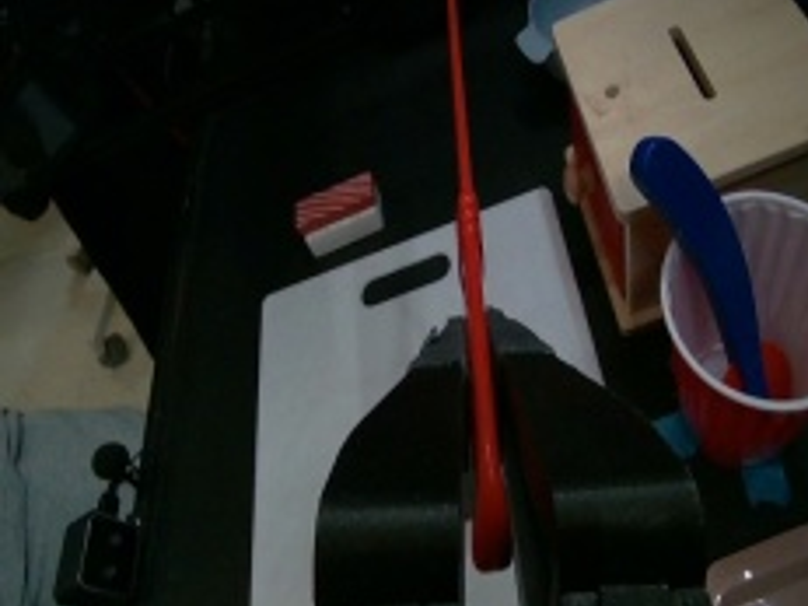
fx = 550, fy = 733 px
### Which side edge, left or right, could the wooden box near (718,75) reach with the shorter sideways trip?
right

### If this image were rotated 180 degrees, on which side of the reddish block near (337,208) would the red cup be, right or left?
left

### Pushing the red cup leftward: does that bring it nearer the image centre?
yes

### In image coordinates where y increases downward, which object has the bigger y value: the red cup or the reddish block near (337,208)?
the red cup

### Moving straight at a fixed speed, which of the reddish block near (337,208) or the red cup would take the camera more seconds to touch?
the reddish block

